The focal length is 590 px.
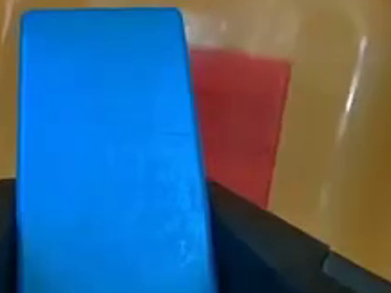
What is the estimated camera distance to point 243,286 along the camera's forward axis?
8.3cm

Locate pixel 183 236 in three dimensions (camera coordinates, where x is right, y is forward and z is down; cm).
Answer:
(-0.2, 9.0, 1.3)

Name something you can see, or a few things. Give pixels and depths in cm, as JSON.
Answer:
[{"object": "red block", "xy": [241, 102], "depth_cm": 16.8}, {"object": "blue block", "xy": [113, 190], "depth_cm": 9.0}]

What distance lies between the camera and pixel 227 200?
3.89 inches

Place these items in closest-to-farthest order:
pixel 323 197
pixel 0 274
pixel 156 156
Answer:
1. pixel 0 274
2. pixel 156 156
3. pixel 323 197

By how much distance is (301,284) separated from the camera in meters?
0.072

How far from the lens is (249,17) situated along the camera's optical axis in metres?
0.176

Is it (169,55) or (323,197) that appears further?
(323,197)

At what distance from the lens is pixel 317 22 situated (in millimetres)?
181

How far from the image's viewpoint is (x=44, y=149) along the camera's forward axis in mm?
90

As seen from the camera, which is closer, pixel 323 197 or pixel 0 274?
pixel 0 274

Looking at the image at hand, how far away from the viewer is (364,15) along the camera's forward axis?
7.12 inches

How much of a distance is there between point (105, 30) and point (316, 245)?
49 millimetres

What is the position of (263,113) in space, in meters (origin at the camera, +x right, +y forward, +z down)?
(0.018, 0.171, -0.009)

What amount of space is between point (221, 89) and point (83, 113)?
0.076 meters

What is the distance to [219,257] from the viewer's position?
0.090 m

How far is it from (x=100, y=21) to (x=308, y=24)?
9.3cm
